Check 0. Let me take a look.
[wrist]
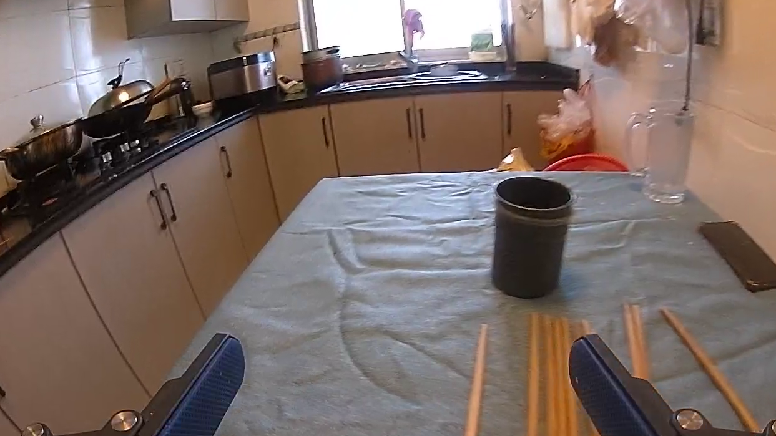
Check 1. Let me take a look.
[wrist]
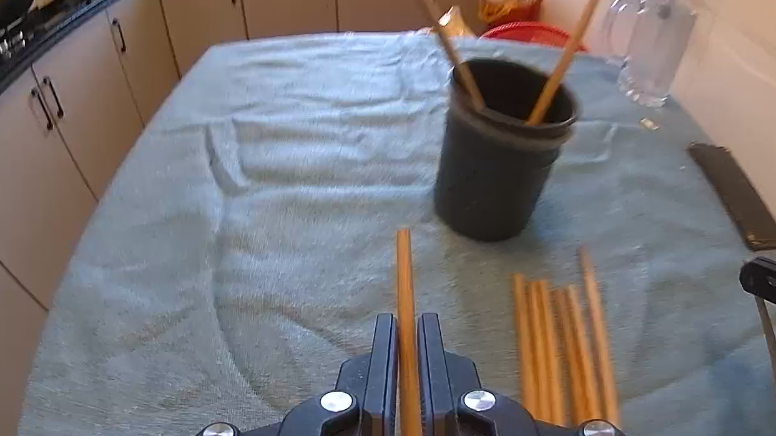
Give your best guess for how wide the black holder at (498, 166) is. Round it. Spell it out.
three inches

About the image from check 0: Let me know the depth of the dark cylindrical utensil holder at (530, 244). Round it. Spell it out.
thirteen inches

